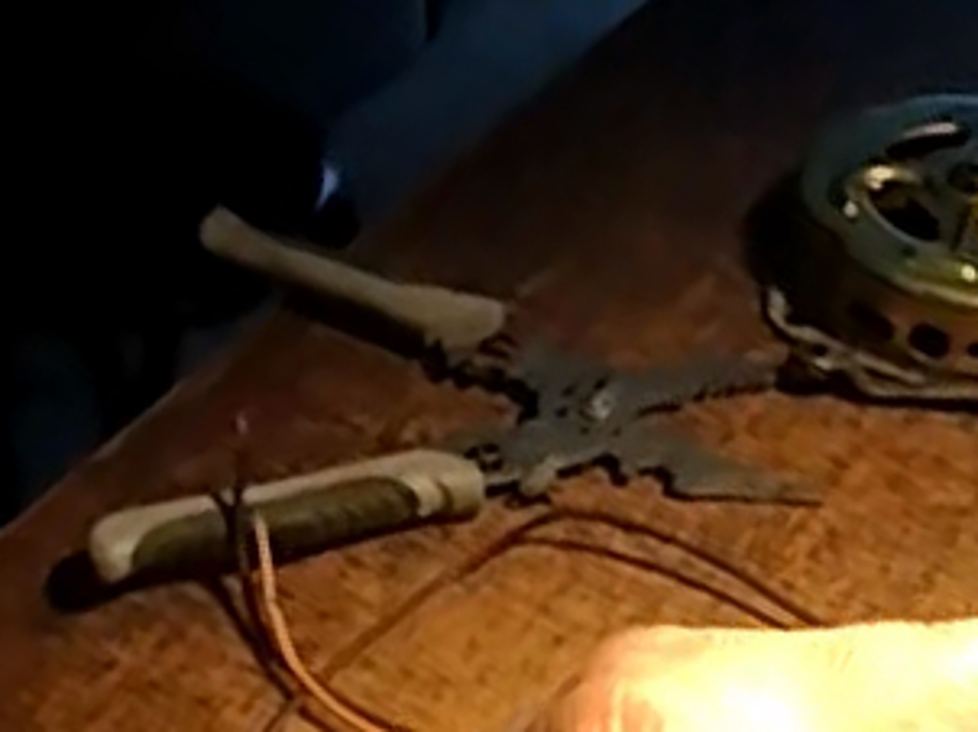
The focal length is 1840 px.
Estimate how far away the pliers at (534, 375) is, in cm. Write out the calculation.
Edges: (92, 572), (807, 487)
Real size across the line of sight ≈ 20.4 cm
Apparent size = √((807 − 92)² + (572 − 487)²) = 720 px
Depth = focal length × real size / apparent size = 1840 × 20.4 / 720 = 52.1 cm
